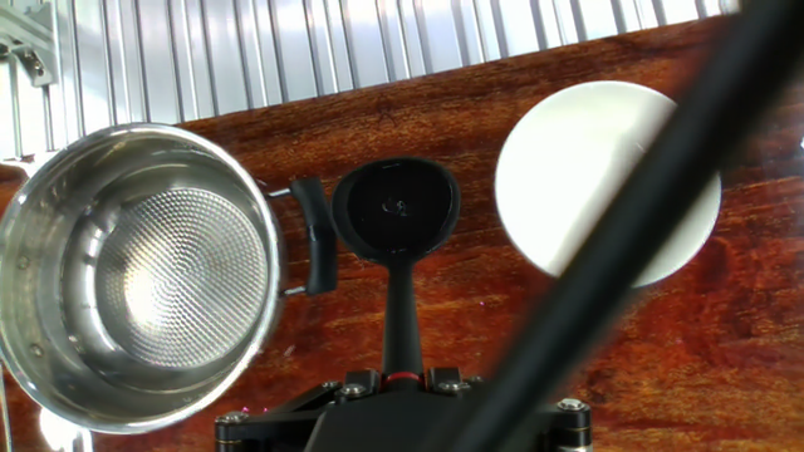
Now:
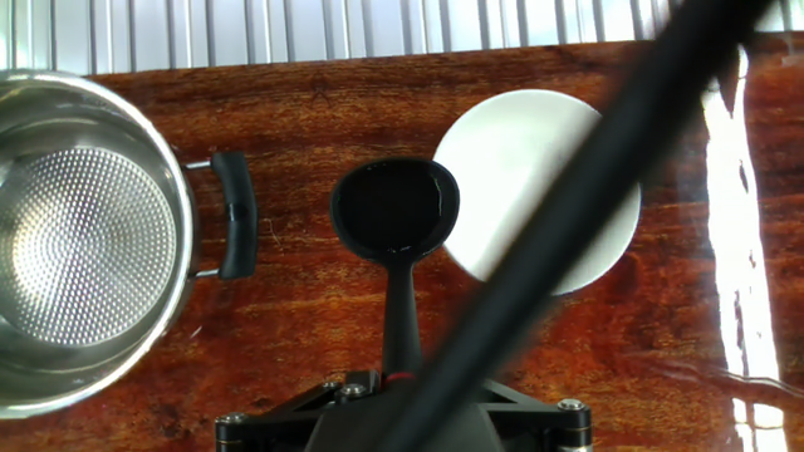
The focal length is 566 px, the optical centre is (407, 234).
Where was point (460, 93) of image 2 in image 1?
[521, 96]
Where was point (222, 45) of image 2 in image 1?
[293, 83]
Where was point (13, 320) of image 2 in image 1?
[127, 348]
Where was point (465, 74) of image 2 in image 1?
[525, 77]
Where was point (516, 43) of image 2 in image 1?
[574, 39]
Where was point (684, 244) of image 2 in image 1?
[775, 223]
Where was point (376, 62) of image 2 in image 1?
[436, 77]
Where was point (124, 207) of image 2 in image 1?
[219, 239]
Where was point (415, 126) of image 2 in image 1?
[479, 133]
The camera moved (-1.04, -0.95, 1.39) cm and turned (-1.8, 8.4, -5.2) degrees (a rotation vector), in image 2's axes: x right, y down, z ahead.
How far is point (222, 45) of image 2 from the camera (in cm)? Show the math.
In image 1: (293, 83)
Lens distortion: small
With the camera's turn undone = (293, 83) rotated by (1.8, -8.4, 5.2) degrees = (218, 43)
Disparity in x = 218 - 222 = -4 px, too small to triangulate
Depth by eye ≈ 58.5 cm
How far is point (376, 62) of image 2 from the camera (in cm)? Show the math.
In image 1: (436, 77)
Lens distortion: small
With the camera's turn undone = (436, 77) rotated by (1.8, -8.4, 5.2) degrees = (368, 57)
Disparity in x = 368 - 376 = -8 px, too small to triangulate
Depth by eye ≈ 58.7 cm
